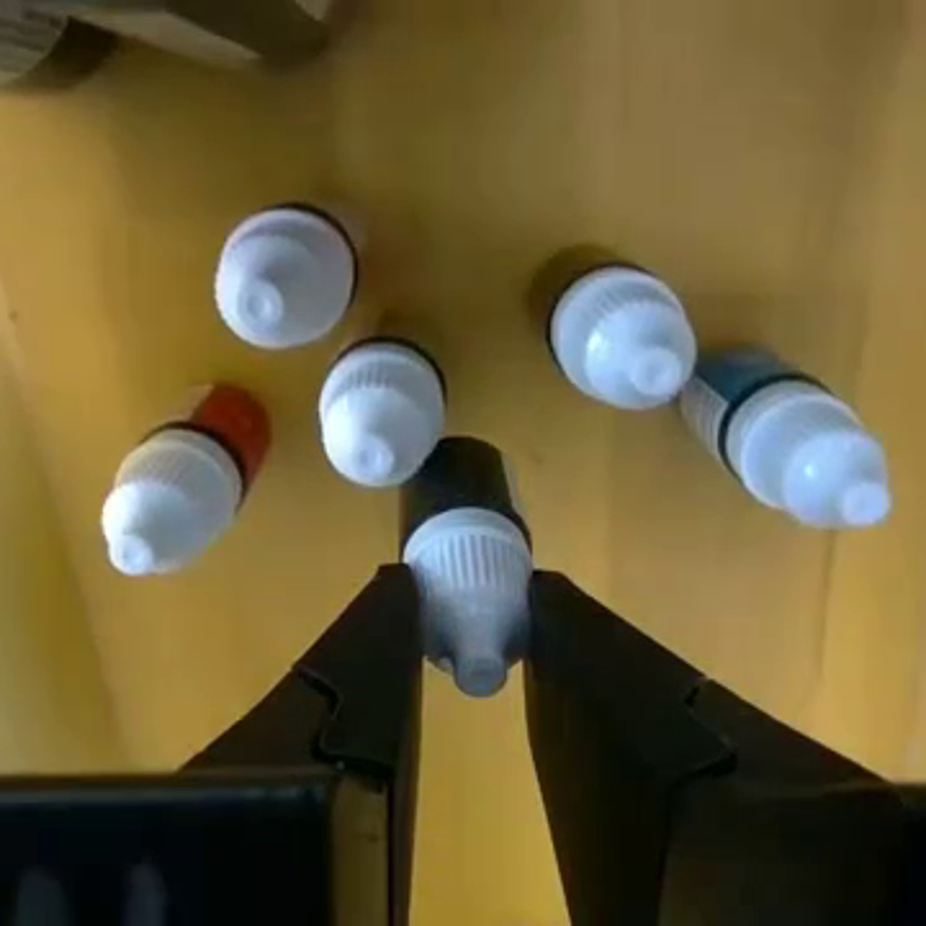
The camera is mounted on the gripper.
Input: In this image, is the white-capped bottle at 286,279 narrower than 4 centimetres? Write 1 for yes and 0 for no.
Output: 1
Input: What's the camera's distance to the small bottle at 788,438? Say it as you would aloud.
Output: Eleven centimetres.
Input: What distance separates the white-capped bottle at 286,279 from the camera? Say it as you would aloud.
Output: Ten centimetres.
